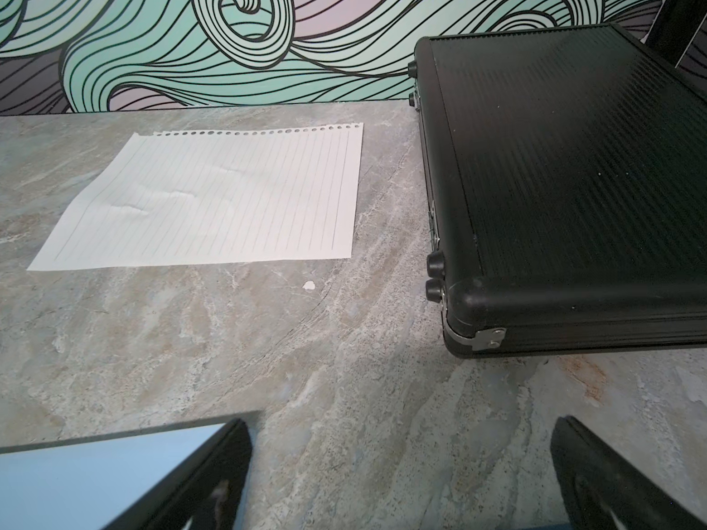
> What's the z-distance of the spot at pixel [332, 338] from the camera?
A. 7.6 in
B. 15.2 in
A.
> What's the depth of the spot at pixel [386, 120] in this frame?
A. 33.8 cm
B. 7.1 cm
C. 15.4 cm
A.
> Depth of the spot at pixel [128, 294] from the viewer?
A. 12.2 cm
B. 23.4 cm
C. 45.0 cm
B.
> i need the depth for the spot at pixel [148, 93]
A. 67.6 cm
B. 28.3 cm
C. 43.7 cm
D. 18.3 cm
C.
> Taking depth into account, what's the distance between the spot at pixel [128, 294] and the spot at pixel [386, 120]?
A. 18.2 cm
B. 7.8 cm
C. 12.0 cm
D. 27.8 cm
D.
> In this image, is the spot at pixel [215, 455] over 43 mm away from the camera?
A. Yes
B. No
A.
